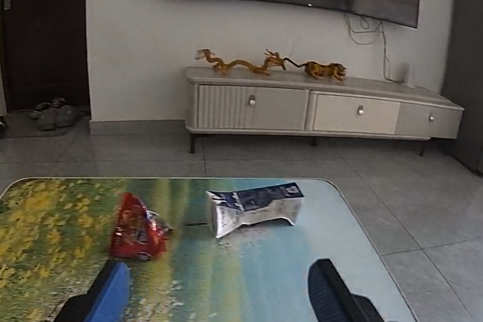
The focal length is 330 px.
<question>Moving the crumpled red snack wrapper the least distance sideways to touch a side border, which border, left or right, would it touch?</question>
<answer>left</answer>
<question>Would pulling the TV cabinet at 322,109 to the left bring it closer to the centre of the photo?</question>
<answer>yes</answer>
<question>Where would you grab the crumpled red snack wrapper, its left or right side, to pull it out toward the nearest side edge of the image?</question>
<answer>left</answer>
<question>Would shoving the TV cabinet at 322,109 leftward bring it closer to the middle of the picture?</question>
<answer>yes</answer>
